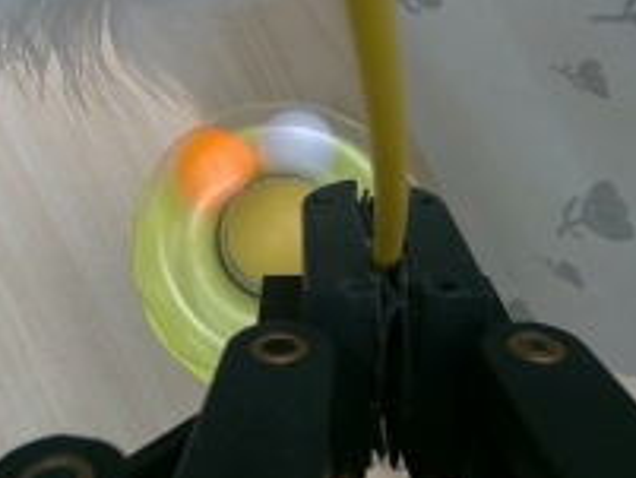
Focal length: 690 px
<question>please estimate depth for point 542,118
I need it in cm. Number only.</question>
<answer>20.7</answer>
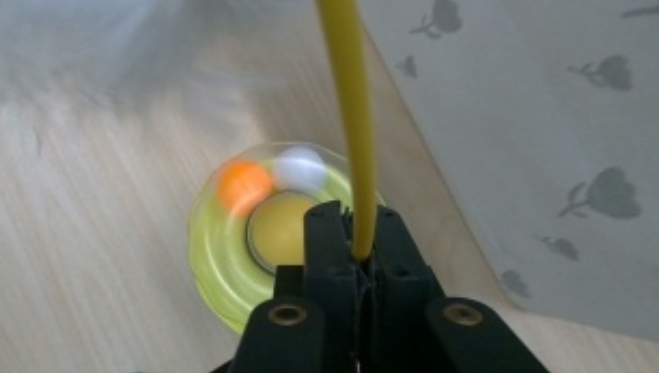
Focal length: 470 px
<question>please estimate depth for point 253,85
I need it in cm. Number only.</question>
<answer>26.9</answer>
